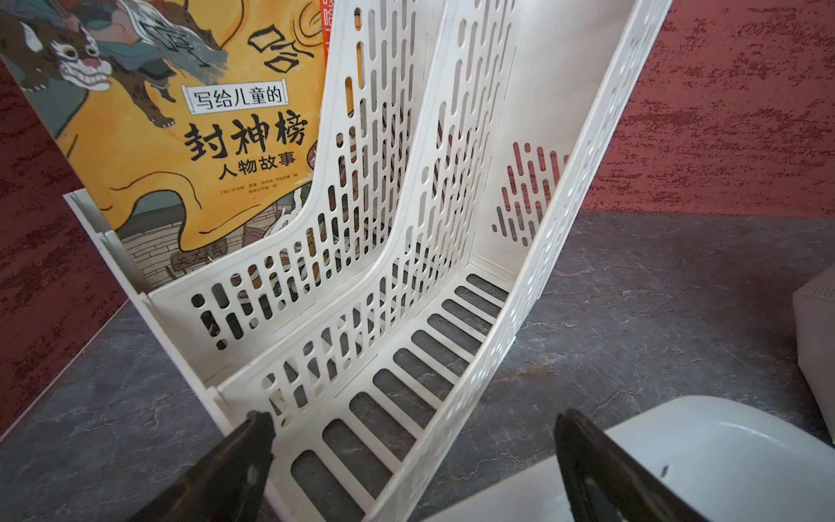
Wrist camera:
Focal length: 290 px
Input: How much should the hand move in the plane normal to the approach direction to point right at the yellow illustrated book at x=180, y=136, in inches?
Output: Left: 5.3 inches; up: 2.8 inches
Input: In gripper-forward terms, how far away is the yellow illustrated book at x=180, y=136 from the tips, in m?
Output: 0.118 metres
